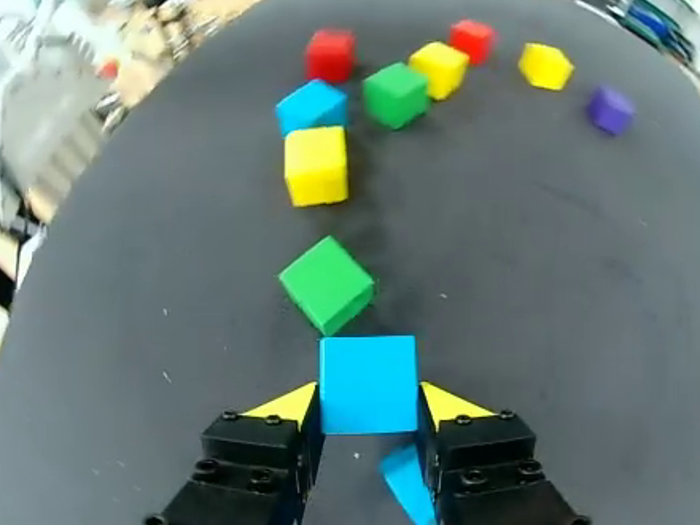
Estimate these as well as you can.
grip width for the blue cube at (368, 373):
32 mm.
